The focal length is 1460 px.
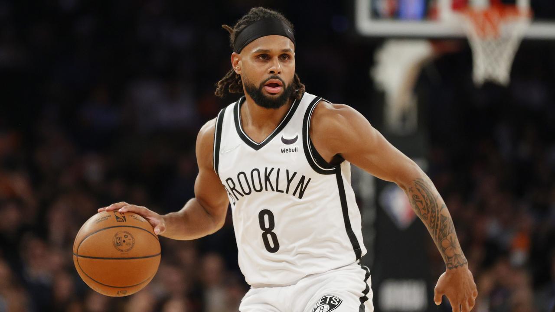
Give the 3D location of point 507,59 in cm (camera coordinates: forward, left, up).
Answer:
(1630, -257, 108)

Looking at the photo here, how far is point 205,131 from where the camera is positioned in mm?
8656

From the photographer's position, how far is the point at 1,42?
22562mm

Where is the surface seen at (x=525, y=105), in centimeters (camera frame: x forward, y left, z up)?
(2712, -460, 93)

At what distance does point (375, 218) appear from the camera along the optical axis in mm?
16891

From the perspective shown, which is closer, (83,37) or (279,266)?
(279,266)

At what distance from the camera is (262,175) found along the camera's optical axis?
7879 mm

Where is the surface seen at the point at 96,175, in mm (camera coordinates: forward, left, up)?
(20453, 2529, -270)

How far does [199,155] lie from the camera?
8750 millimetres

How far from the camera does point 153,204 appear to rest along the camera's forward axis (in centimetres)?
2102

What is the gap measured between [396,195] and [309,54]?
34.3ft

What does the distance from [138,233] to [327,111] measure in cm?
125

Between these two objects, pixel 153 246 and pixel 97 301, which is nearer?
pixel 153 246

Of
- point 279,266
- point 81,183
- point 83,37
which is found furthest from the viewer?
point 83,37

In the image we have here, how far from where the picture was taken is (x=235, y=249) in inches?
798

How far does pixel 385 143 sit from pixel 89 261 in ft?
5.84

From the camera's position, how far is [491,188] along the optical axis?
23.8 meters

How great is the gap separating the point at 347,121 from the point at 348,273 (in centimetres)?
81

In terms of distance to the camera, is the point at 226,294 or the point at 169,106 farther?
the point at 169,106

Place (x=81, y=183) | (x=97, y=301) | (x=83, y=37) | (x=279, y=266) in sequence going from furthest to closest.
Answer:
(x=83, y=37) → (x=81, y=183) → (x=97, y=301) → (x=279, y=266)

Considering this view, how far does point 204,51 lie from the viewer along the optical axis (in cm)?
2484

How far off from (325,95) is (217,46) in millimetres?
2045

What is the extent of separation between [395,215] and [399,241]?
306 millimetres
